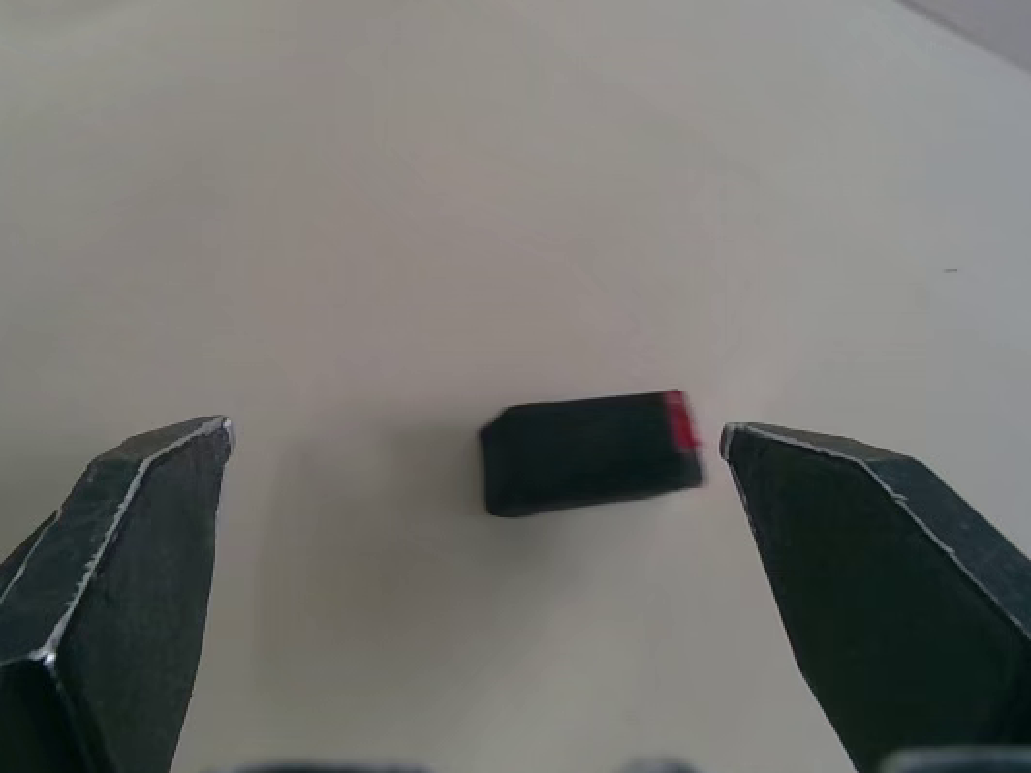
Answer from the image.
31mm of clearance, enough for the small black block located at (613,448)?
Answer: Yep.
